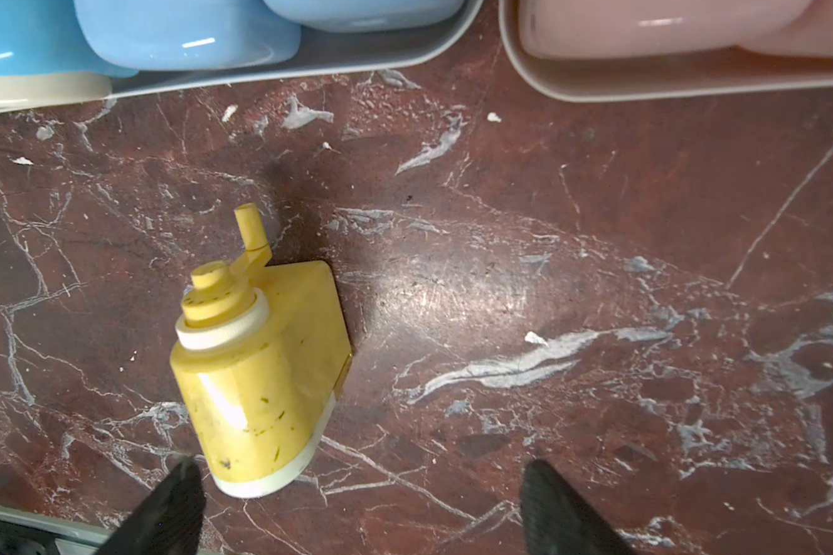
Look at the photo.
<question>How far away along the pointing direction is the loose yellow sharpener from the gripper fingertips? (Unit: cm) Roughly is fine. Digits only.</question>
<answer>6</answer>
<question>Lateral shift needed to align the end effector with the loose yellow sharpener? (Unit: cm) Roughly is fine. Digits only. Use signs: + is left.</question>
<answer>4</answer>
